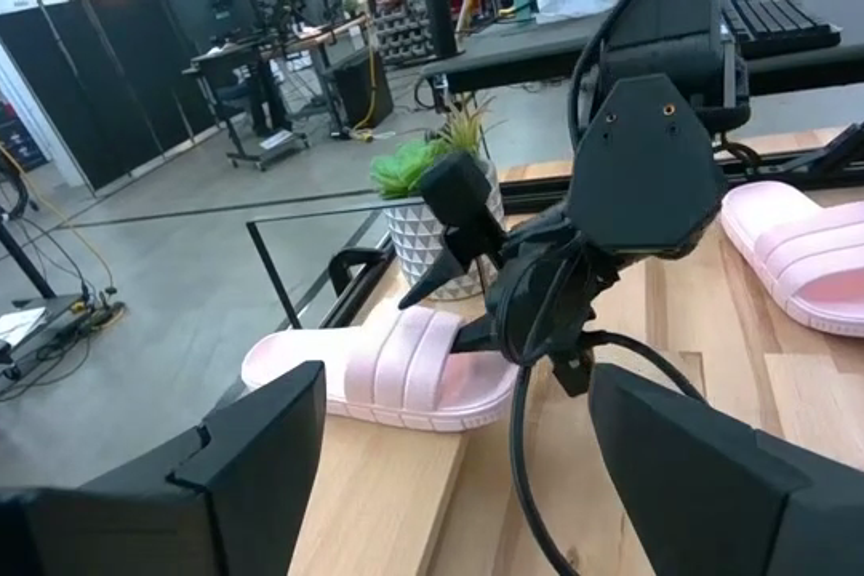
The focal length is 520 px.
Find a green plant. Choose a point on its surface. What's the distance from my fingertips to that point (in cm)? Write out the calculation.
Where the fingertips would meet: pixel (460, 383), depth ≈ 11.0 cm
Green plant: pixel (396, 170), depth ≈ 55.3 cm
Forward = object depth - fingertip depth = 55.3 - 11.0 = 44.3 cm
Right of the fingertips ≈ -2.8 cm
Down from the fingertips ≈ -15.0 cm
Distance = sqrt(forward^2 + right^2 + down^2) = sqrt(44.3^2 + (-2.8)^2 + (-15.0)^2) = 46.9 cm
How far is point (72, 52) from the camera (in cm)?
440.4
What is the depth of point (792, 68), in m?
0.787
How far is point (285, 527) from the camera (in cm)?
8.3
